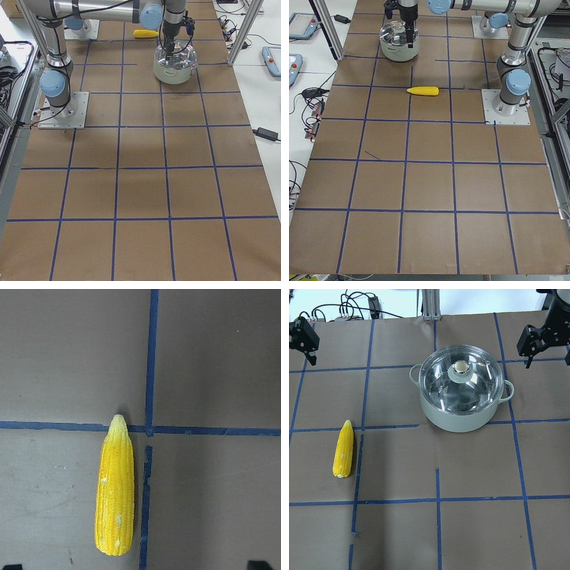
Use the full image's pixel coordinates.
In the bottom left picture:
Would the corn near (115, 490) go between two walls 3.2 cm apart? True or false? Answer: False.
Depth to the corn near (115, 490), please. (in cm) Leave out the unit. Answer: 45.2
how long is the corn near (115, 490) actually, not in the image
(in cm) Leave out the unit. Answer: 18.0
